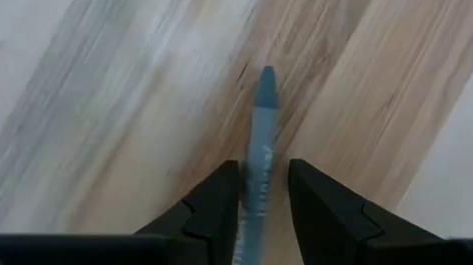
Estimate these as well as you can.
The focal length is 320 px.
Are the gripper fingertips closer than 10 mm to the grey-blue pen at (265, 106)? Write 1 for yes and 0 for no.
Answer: 0
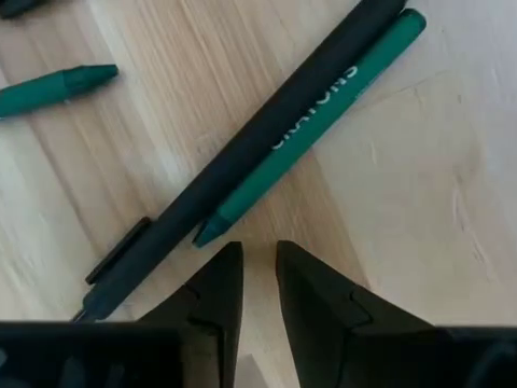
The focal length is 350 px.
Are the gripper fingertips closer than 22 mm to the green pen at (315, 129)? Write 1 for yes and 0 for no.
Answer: 0
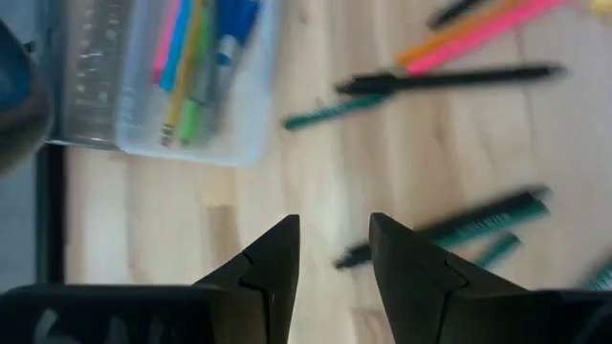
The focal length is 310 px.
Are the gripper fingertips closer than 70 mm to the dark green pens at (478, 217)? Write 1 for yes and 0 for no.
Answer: 0
